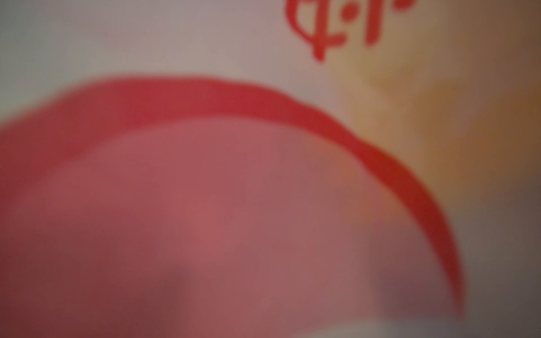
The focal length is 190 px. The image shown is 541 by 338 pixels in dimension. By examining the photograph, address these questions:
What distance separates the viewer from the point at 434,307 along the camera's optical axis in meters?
0.052

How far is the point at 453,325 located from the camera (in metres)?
0.050

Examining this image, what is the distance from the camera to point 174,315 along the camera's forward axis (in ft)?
0.168

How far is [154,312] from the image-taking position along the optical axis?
50 millimetres

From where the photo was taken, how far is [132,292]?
0.049m

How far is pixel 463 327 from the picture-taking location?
0.048m

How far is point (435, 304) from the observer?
0.052 metres

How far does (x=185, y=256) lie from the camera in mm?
57

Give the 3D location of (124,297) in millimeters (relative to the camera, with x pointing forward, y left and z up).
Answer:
(49, 39, -32)

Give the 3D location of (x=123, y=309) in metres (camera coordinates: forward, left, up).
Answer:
(0.049, 0.040, -0.035)

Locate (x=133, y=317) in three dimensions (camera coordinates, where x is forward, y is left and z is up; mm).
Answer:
(49, 37, -37)

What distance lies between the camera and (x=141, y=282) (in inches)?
1.97
